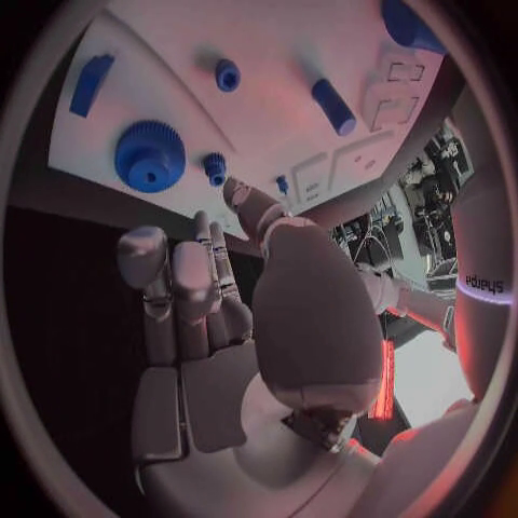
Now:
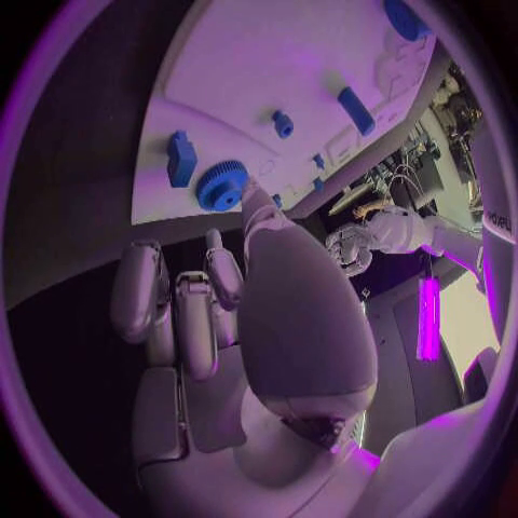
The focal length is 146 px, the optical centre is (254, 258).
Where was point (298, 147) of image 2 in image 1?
[257, 149]
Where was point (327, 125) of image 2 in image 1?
[297, 135]
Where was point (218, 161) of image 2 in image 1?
[151, 118]
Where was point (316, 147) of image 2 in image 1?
[282, 166]
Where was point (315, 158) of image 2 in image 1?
[279, 179]
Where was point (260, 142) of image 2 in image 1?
[206, 114]
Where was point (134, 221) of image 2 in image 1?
[50, 162]
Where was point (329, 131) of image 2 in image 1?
[299, 146]
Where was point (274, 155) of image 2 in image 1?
[225, 146]
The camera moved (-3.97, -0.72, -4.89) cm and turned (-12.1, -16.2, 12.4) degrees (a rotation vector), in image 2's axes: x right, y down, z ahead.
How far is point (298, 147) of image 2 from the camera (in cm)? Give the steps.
Same point in image 1: (257, 149)
Lens distortion: too large to triangulate
Depth by eye ≈ 16.1 cm
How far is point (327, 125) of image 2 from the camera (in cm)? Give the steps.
Same point in image 1: (297, 135)
Lens distortion: too large to triangulate
Depth by eye ≈ 14.0 cm
